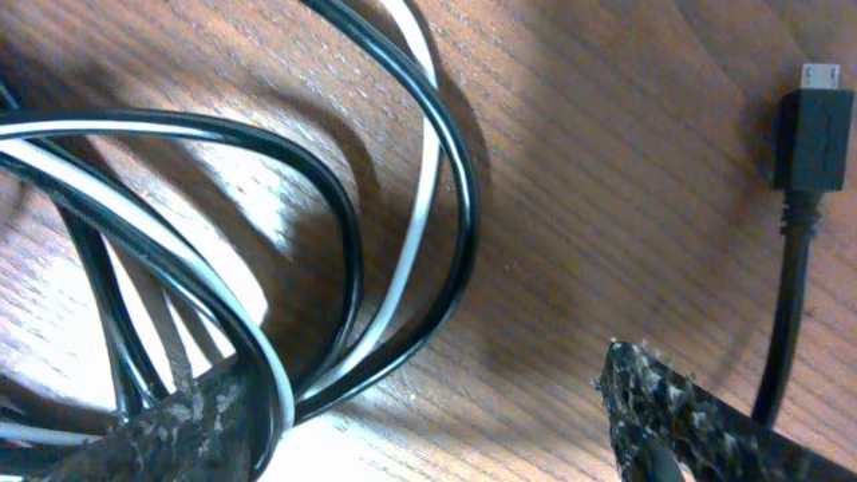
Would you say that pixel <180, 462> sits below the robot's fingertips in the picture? Yes.
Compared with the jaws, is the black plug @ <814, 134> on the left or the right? Should be right.
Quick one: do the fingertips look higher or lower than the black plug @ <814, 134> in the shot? The fingertips are lower in the shot.
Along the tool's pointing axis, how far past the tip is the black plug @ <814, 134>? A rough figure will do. Roughly 2 centimeters.
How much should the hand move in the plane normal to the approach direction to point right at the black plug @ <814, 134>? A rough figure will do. Move 8 centimeters right and 5 centimeters up.
